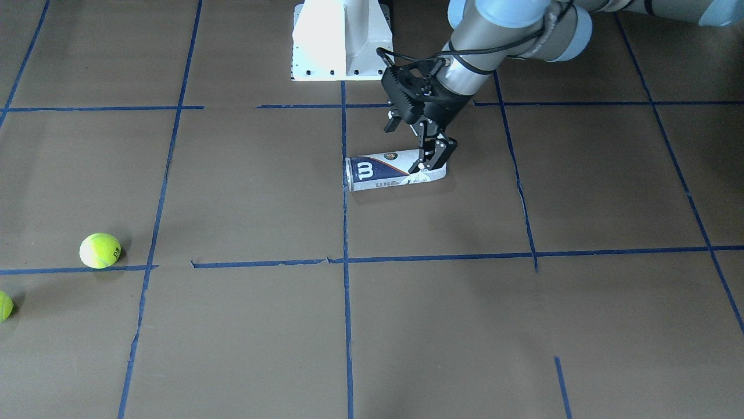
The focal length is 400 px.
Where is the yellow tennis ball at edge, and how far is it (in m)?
(6, 304), 0.740 m
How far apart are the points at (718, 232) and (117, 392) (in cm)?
127.2
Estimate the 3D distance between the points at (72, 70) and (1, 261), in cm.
49.6
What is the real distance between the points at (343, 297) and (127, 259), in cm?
44.6
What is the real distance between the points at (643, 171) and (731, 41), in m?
0.58
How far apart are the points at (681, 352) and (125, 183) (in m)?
1.20
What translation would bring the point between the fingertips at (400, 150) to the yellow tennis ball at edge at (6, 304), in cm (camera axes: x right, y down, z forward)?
-72.4, 27.8, 3.3
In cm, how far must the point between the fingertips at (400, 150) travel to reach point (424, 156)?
7.4
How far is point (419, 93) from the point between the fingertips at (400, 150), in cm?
18.3
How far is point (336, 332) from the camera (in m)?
0.77
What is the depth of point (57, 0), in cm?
108.7
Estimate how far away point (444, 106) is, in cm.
57.6
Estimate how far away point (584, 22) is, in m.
0.54
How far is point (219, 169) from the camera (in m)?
0.91
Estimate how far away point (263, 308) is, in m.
0.79
